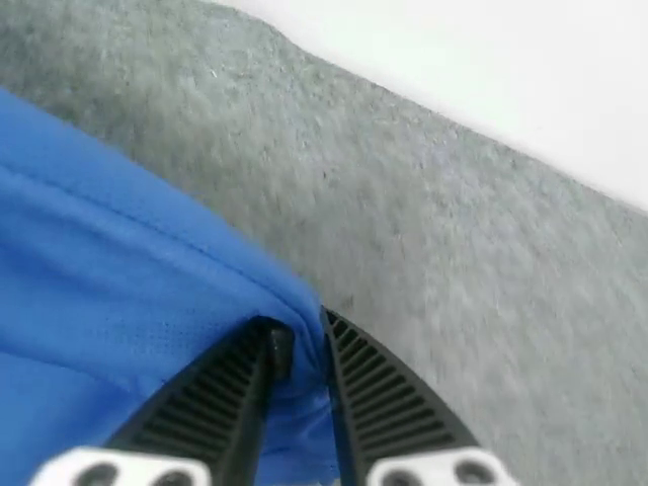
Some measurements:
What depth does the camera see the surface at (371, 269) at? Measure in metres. Roughly 0.265 metres.
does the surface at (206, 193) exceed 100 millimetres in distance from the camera yes
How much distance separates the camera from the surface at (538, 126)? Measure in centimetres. About 35.2 centimetres from the camera.
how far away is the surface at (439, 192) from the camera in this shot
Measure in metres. Maybe 0.307 metres.
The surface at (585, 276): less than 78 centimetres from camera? yes
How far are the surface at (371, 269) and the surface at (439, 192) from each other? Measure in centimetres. Close to 8.2 centimetres.
